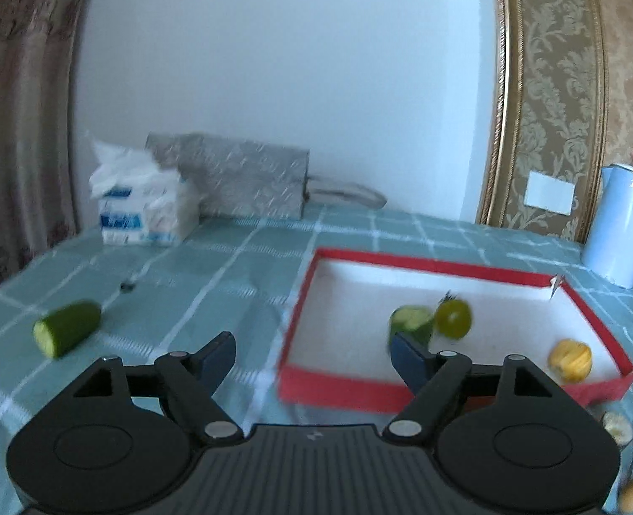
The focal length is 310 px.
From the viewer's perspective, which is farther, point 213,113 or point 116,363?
point 213,113

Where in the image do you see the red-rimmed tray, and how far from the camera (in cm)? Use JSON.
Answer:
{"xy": [338, 387], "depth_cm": 17.3}

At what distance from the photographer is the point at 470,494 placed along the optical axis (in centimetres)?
3.8

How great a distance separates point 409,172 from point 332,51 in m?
0.368

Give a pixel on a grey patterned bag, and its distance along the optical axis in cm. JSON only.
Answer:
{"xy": [241, 179], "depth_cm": 49.2}

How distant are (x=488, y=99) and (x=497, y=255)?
42.2 centimetres

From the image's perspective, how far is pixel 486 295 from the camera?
0.328m

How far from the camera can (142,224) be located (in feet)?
1.240

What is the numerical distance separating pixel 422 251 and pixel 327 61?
54.5cm

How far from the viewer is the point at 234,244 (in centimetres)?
41.7

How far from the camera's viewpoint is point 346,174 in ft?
2.558

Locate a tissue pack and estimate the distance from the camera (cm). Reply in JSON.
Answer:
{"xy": [143, 207], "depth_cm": 36.8}

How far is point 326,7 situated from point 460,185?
0.586 metres

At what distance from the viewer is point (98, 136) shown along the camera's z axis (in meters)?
0.772

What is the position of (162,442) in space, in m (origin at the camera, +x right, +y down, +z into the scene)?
(-0.032, 0.038, 0.051)

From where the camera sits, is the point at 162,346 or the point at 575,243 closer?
the point at 162,346

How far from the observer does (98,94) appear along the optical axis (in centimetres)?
71.9

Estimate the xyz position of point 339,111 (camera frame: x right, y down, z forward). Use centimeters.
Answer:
(5.7, -36.2, 72.0)

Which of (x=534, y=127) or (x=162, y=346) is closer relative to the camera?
(x=162, y=346)

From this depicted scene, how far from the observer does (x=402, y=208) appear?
80.0 cm
